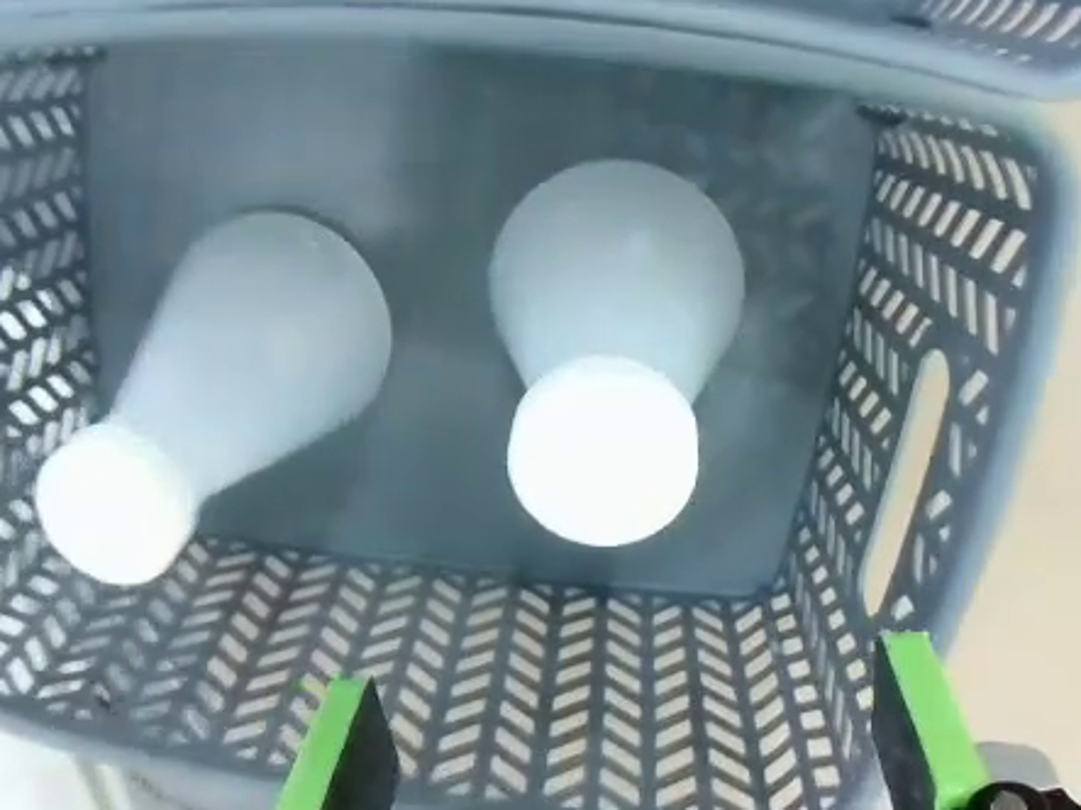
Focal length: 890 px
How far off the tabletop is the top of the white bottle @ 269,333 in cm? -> about 15.8 cm
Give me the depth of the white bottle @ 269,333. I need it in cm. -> about 24.6 cm
